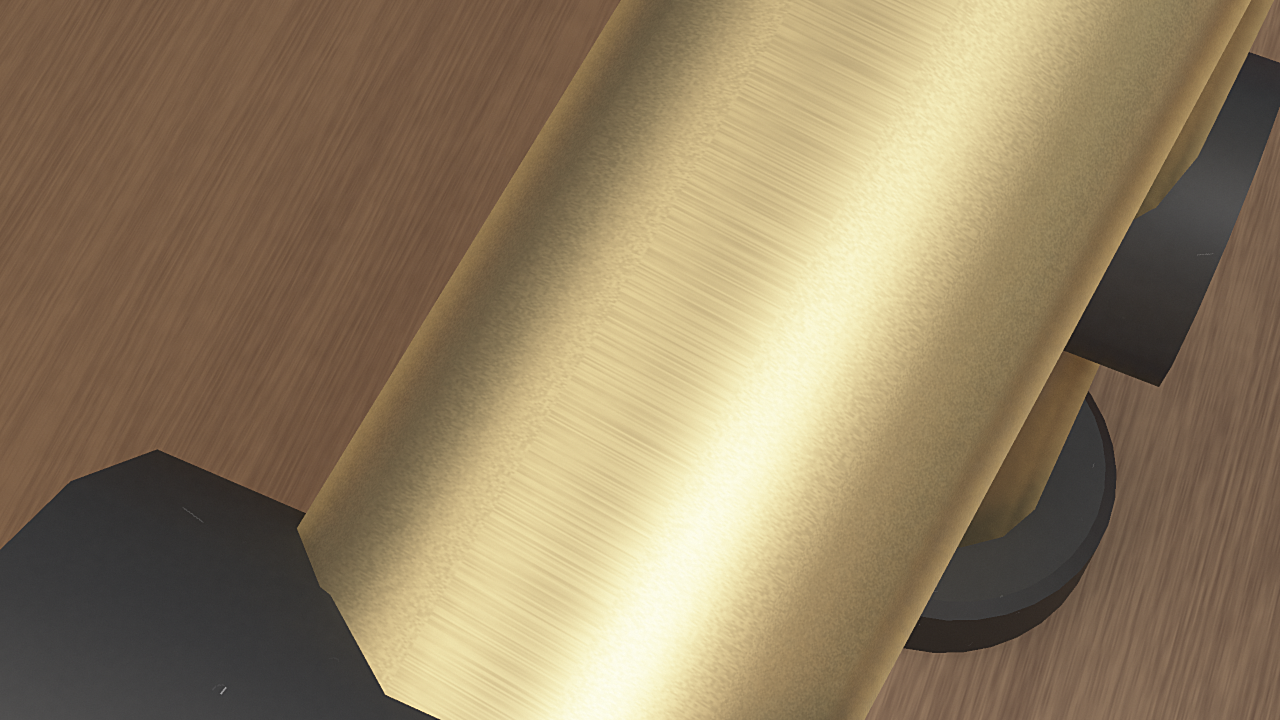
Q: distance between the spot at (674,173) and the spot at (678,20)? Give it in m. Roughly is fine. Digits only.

0.02

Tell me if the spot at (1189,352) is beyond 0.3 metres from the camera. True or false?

true

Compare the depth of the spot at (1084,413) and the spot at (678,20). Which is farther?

spot at (1084,413)

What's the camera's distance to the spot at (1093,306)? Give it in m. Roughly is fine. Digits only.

0.42

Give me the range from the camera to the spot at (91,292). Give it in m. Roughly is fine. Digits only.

1.67

